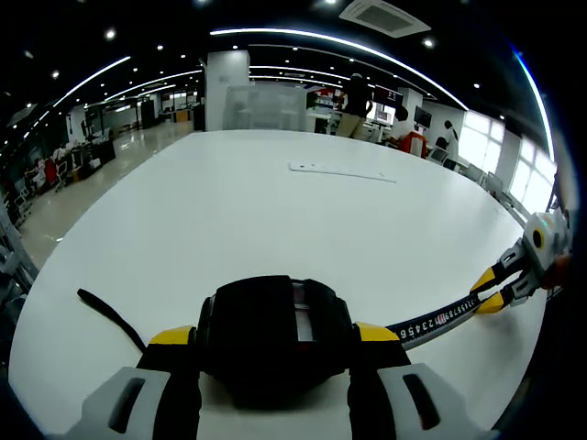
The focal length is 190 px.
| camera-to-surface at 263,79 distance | 4531 mm |
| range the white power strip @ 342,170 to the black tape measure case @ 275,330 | 427 mm |
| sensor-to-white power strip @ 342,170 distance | 427 mm |
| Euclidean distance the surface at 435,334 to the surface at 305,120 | 1074 mm |
